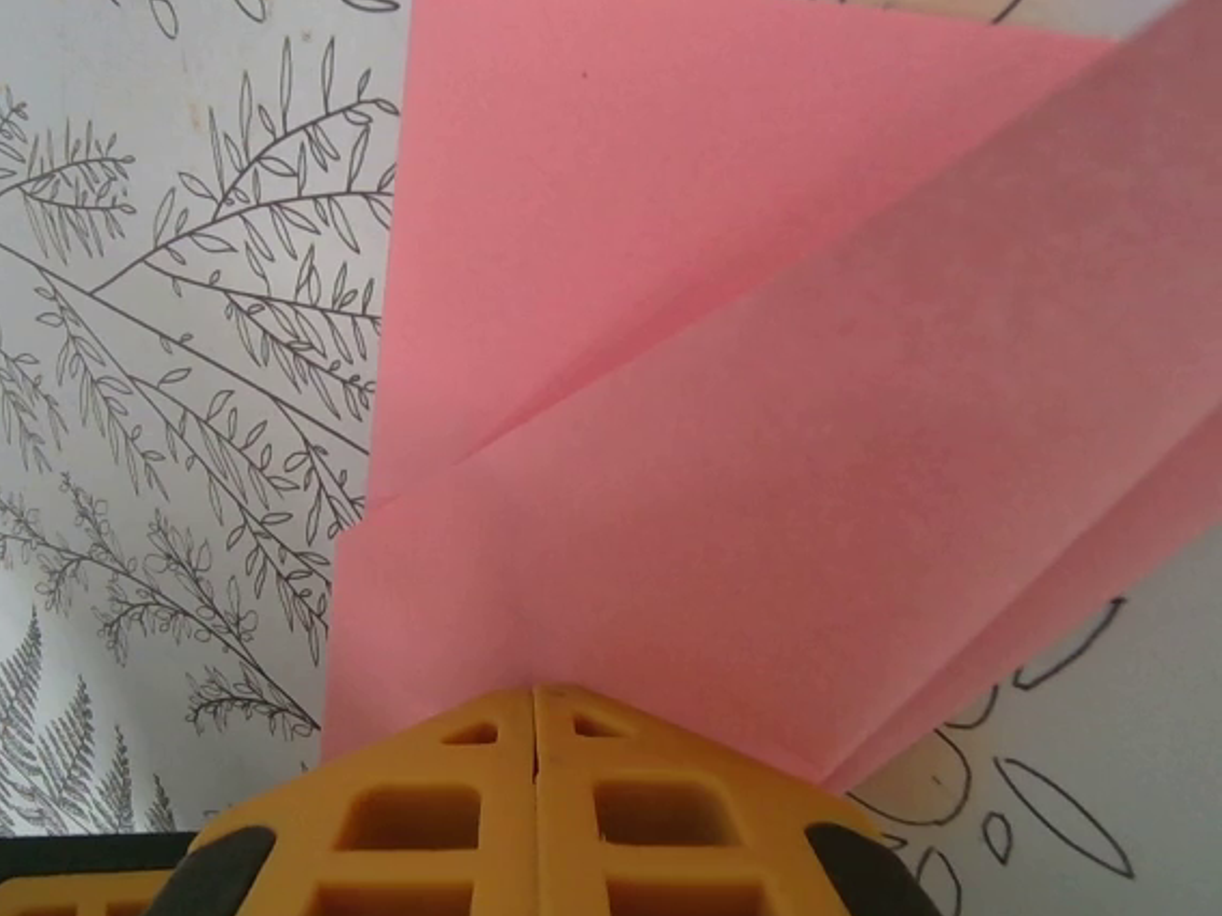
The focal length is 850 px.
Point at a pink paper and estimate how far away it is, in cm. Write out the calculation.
Location: (755, 531)
Endpoints: (732, 302), (952, 653)
Apparent size = sqrt((952 - 732)^2 + (653 - 302)^2) = 414 px
Real size ≈ 3.2 cm
Depth = focal length * real size / apparent size = 850 * 3.2 / 414 = 6.6 cm
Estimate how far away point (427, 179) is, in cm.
8.4
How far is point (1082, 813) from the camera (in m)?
0.064
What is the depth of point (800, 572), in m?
0.071
